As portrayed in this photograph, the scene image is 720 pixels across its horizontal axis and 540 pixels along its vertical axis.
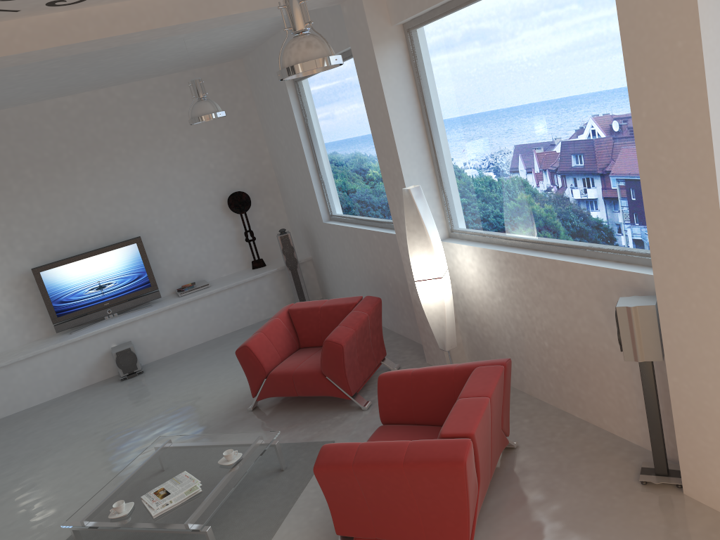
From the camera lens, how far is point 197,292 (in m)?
8.43

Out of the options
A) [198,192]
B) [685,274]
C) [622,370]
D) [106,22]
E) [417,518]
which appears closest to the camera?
[685,274]

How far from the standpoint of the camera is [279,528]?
407 cm

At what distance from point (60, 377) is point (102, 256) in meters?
1.60

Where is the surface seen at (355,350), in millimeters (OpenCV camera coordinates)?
(-40, 706, 5470)

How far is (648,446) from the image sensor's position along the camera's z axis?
389cm

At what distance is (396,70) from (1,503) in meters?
4.98

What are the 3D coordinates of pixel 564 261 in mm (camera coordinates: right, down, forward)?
(1320, -57, 4031)

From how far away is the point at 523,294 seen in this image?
179 inches

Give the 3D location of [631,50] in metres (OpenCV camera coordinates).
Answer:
(1.23, -1.00, 2.84)

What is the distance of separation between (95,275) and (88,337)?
2.68ft

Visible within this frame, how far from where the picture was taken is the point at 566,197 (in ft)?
13.2

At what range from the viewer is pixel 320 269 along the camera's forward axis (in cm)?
868

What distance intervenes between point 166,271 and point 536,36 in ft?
20.7

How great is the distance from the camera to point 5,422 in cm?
733

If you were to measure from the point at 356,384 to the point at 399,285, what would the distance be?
1.40 metres

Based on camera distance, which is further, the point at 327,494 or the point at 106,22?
the point at 106,22

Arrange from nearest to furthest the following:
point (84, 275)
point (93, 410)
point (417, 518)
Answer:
point (417, 518), point (93, 410), point (84, 275)

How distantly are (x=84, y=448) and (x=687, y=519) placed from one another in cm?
521

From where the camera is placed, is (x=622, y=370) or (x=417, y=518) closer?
(x=417, y=518)

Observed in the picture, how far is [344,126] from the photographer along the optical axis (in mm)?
6701

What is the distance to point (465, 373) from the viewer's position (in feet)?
13.1

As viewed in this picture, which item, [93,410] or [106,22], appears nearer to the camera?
[106,22]
